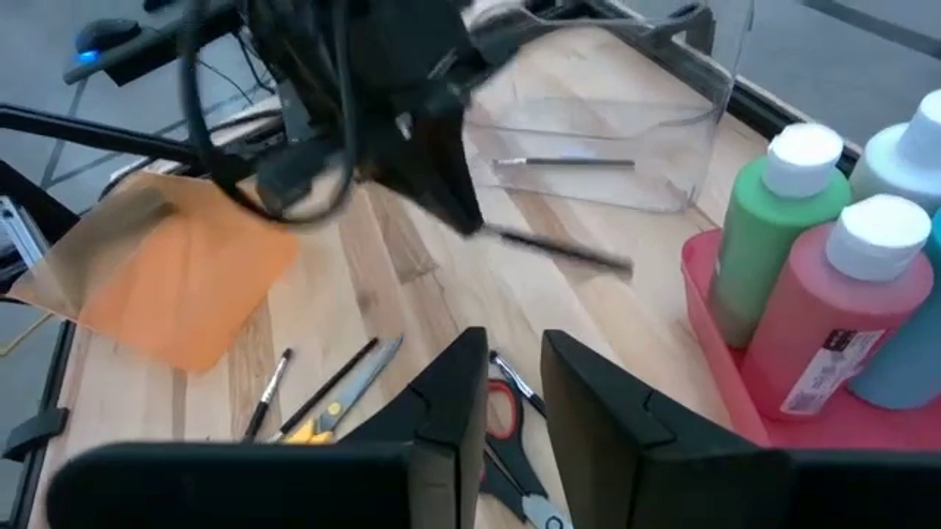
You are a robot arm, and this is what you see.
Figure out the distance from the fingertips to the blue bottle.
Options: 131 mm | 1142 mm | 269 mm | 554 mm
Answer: 269 mm
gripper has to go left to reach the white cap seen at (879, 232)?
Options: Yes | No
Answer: No
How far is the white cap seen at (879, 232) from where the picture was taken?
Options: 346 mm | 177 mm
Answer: 177 mm
